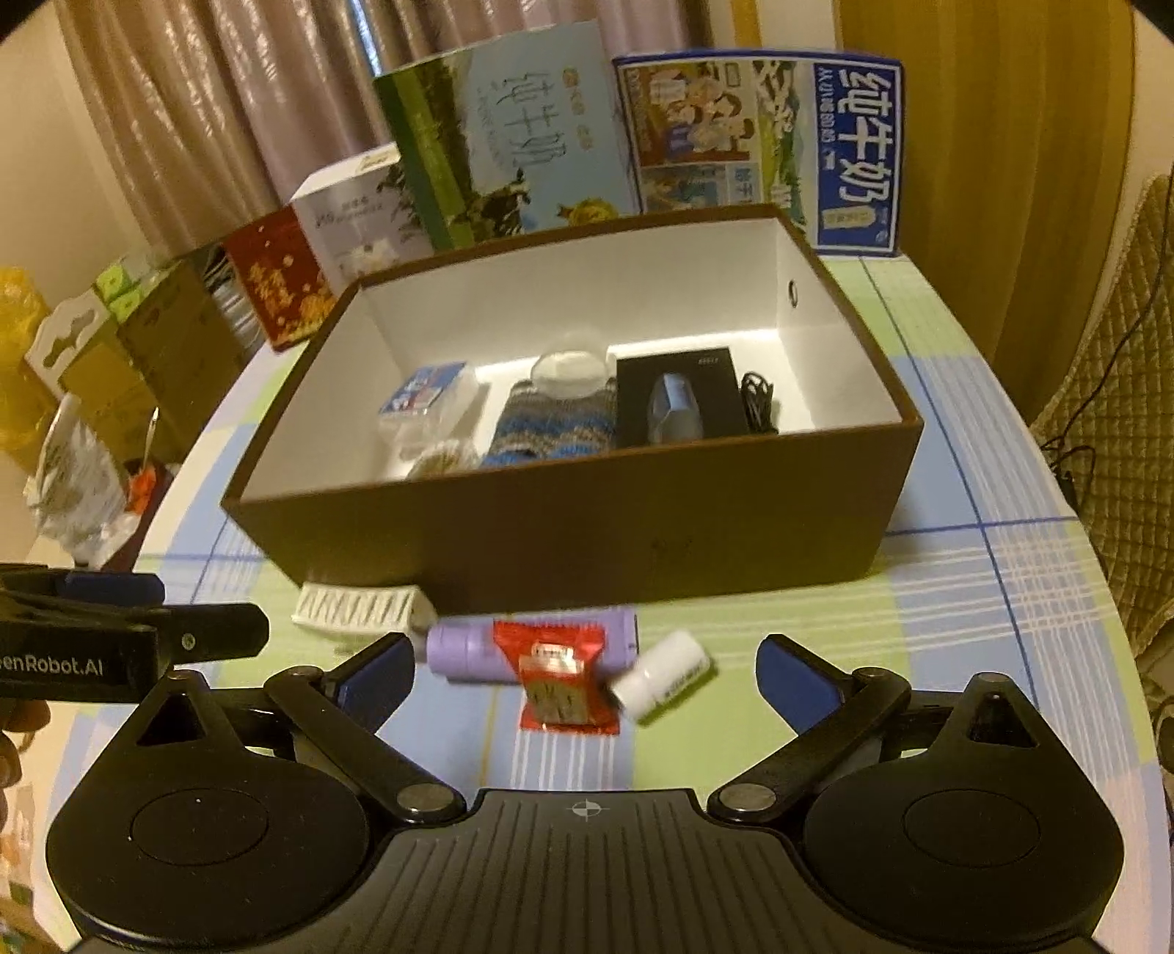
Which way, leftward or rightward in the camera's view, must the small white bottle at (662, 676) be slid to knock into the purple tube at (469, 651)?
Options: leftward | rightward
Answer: leftward
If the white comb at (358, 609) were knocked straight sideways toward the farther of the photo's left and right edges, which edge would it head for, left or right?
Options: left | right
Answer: right
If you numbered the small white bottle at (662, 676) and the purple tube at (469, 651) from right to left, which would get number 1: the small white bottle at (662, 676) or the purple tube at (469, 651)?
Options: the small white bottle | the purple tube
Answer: the small white bottle
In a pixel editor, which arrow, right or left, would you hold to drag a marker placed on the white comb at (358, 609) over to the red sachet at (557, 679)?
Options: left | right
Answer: right
